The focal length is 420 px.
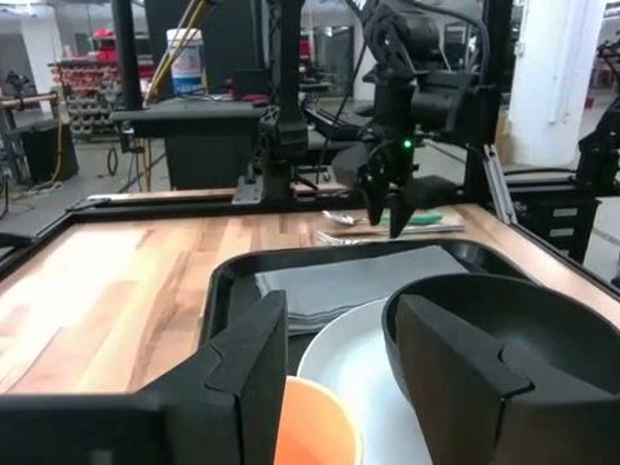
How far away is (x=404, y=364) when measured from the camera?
98 mm

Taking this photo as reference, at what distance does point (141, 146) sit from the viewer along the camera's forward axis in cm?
118.5

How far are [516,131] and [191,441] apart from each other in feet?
14.387

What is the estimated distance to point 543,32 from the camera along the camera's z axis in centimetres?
353.9

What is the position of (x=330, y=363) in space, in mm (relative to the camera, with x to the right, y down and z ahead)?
(17, 112, 355)

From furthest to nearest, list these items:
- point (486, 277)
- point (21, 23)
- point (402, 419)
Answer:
point (21, 23), point (486, 277), point (402, 419)

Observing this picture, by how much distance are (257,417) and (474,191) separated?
795 millimetres

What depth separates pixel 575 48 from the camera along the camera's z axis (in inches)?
136.98

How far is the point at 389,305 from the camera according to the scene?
322 mm

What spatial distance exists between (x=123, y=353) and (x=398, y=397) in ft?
0.863

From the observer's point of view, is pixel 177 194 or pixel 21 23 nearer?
pixel 177 194

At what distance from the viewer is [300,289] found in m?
0.481

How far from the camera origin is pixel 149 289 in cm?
52.1

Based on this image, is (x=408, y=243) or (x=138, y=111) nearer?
(x=408, y=243)

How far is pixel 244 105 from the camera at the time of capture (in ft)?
3.693

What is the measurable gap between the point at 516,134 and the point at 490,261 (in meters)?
3.843

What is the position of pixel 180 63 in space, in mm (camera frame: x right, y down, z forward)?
(-420, -544, 1343)
